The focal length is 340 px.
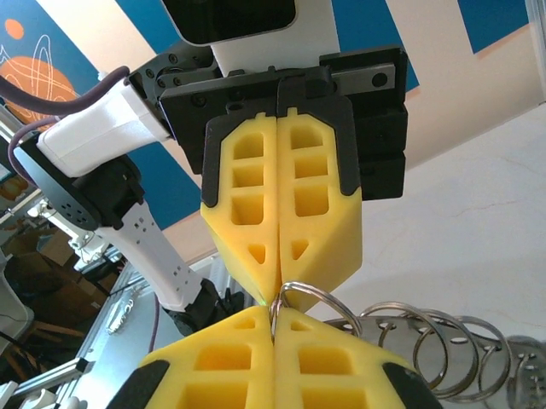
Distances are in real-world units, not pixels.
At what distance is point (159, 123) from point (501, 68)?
69.2cm

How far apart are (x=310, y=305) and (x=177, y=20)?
0.332ft

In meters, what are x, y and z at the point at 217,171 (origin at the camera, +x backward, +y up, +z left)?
(-0.112, 0.011, 0.018)

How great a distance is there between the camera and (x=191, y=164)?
6.38 inches

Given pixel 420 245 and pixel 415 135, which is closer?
pixel 420 245

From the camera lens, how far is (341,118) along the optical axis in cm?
11.2

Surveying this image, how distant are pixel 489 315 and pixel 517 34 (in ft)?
1.77

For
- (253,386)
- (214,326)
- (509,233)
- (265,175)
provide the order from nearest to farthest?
1. (253,386)
2. (214,326)
3. (265,175)
4. (509,233)

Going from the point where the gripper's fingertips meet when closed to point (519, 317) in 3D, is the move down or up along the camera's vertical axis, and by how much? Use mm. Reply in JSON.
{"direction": "down", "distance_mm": 99}

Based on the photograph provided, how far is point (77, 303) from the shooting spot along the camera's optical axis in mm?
2783

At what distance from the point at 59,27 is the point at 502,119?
3.006ft

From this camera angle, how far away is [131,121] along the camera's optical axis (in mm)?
293

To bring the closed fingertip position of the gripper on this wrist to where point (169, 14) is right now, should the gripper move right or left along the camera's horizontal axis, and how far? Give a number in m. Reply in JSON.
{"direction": "left", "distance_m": 0.035}

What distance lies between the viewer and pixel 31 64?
0.67 m

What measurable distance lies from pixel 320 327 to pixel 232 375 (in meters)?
0.03

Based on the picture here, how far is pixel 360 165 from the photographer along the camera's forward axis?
0.15 meters

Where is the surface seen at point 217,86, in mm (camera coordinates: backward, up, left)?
(-133, 47, 22)

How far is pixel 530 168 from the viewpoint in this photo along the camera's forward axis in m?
0.54

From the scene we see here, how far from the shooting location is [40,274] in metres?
2.61

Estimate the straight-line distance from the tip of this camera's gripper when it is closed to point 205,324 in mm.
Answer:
514

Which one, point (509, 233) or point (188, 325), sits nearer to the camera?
point (509, 233)

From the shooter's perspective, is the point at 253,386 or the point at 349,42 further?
the point at 349,42

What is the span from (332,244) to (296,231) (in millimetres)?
11

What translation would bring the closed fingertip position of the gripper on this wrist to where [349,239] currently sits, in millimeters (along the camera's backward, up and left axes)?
(-6, 23, -22)

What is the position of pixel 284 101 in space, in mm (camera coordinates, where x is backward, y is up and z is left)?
(-120, 37, -5)

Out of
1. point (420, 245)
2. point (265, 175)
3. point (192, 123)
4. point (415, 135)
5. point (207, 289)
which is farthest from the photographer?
point (415, 135)

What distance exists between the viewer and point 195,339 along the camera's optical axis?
72 mm
